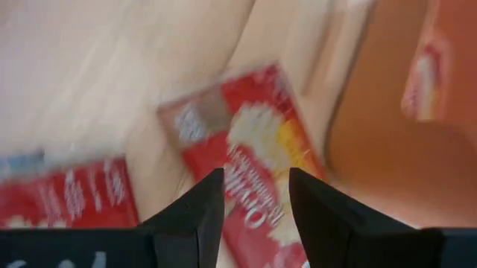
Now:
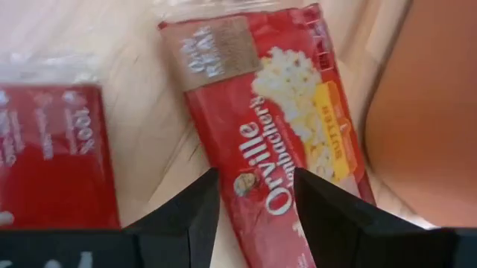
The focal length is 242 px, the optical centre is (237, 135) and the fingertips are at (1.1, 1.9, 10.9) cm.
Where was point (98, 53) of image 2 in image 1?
[120, 134]
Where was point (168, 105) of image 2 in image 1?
[169, 160]
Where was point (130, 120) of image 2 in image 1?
[145, 175]
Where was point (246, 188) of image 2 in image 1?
[230, 210]
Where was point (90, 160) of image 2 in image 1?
[123, 207]
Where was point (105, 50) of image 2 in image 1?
[122, 133]
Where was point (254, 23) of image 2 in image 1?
[224, 93]
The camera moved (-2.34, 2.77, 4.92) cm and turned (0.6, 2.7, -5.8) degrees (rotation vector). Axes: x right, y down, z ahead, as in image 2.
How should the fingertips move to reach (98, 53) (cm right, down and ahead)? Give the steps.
Same point in image 1: (120, 134)
Lens distortion: small
With the camera's turn undone = (120, 134) rotated by (-0.6, -2.7, 5.8) degrees = (106, 124)
Disparity in y = 124 - 53 = 71 px
Pixels from centre = 124 - 135 = -11 px
Depth = (focal length × move down - pixels from centre × move ahead) / disparity = (242 × 2.77 - (-11) × 4.92) / 71 = (670.34 - (-54.12)) / 71 = 724.46 / 71 = 10.2 cm
Right of the camera = (x - centre x) × depth / focal length = (98 - 237) × 10.2 / 242 = -5.9 cm
Down from the camera = (y - centre y) × depth / focal length = (53 - 135) × 10.2 / 242 = -3.5 cm
Offset = (right, down, depth) - fingertips = (-5.9, -3.5, 10.2) - (1.1, 1.9, 10.9) = (-7.0, -5.4, -0.7) cm
If I closed now, would that point be between the fingertips? no
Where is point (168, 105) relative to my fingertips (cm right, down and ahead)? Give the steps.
Same point in image 1: (169, 160)
Lens distortion: small
With the camera's turn undone = (169, 160) rotated by (-0.6, -2.7, 5.8) degrees = (154, 155)
Disparity in y = 155 - 105 = 50 px
Pixels from centre = 155 - 135 = 20 px
Depth = (focal length × move down - pixels from centre × move ahead) / disparity = (242 × 2.77 - 20 × 4.92) / 50 = (670.34 - 98.4) / 50 = 571.94 / 50 = 11.4 cm
Right of the camera = (x - centre x) × depth / focal length = (168 - 237) × 11.4 / 242 = -3.3 cm
Down from the camera = (y - centre y) × depth / focal length = (105 - 135) × 11.4 / 242 = -1.4 cm
Offset = (right, down, depth) - fingertips = (-3.3, -1.4, 11.4) - (1.1, 1.9, 10.9) = (-4.4, -3.3, 0.5) cm
If I closed now, would that point be between the fingertips? no
